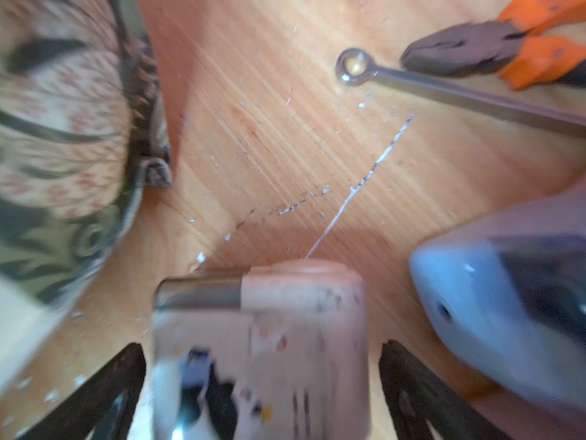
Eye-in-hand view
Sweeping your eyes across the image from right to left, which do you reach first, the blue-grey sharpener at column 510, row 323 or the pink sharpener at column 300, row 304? the blue-grey sharpener
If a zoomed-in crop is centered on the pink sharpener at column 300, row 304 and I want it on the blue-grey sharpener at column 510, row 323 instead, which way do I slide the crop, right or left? right
